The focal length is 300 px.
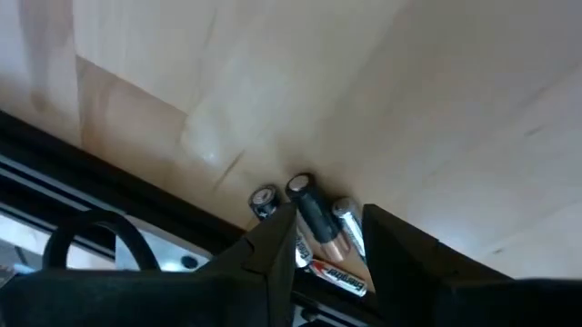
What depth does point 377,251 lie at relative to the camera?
0.283 feet

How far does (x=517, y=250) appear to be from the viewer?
0.138 m

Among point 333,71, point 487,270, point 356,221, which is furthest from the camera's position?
point 356,221

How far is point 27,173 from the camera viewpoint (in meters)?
0.147

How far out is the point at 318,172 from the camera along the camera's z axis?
0.132 metres

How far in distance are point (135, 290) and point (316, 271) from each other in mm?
145

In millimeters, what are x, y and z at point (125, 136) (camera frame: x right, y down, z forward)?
(-82, -14, 142)

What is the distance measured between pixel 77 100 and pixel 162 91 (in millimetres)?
46

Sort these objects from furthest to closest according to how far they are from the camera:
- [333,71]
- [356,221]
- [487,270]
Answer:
[356,221] → [333,71] → [487,270]

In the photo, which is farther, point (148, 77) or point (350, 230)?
point (350, 230)

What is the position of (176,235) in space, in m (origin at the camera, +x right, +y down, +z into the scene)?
(-0.062, 0.037, 0.155)

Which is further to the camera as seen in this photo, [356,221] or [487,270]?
[356,221]

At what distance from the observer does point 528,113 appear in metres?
0.095

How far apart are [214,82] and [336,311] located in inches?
5.55

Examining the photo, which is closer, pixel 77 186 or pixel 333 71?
pixel 333 71

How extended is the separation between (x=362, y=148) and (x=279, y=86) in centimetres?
4.1

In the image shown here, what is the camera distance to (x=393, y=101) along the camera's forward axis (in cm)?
10.2

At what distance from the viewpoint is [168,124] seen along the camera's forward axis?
0.131m

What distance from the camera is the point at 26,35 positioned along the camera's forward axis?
115 mm

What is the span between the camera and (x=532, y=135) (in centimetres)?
10.0

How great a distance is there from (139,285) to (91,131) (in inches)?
5.52

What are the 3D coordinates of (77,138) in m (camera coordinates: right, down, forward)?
(-0.111, -0.014, 0.150)

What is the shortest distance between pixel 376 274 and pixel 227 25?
0.302 ft
